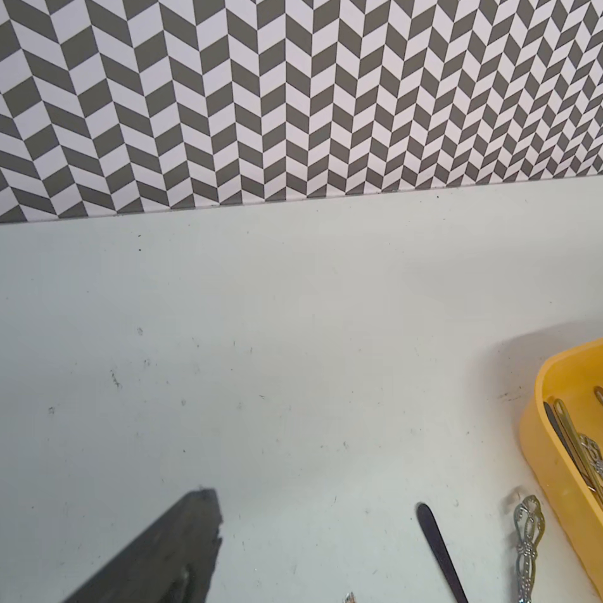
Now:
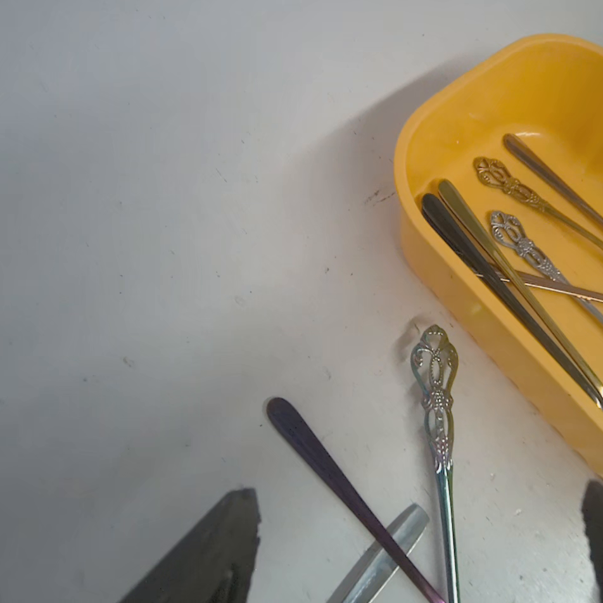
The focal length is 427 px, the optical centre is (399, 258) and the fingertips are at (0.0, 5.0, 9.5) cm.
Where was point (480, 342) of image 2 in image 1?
[562, 521]
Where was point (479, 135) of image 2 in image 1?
[581, 381]
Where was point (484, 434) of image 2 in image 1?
[554, 593]
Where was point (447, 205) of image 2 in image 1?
[560, 415]
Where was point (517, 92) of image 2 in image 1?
out of view
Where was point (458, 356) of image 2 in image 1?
[545, 524]
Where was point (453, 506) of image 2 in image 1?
out of view
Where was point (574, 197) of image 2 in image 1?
out of view
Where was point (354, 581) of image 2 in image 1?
out of view
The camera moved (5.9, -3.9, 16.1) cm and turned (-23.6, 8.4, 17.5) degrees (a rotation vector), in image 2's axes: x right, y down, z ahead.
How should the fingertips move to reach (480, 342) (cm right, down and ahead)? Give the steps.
Same point in image 1: (562, 521)
Lens distortion: small, but non-square pixels can throw off triangulation
Depth by eye ≈ 23.2 cm
Right of the camera ≈ 4.3 cm
Down from the camera ≈ 4.3 cm
From the fingertips = (right, down, depth) - fingertips = (4.3, 4.3, 23.2) - (0.0, 5.0, 9.5) = (4.3, -0.7, 13.7) cm
Between the fingers? no
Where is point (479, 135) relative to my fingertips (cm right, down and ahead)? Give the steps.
Same point in image 1: (581, 381)
Lens distortion: small, but non-square pixels can throw off triangulation
Depth by eye ≈ 28.2 cm
Right of the camera ≈ 5.3 cm
Down from the camera ≈ -7.7 cm
From the fingertips = (right, down, depth) - fingertips = (5.3, -7.7, 28.2) - (0.0, 5.0, 9.5) = (5.3, -12.7, 18.7) cm
Between the fingers? no
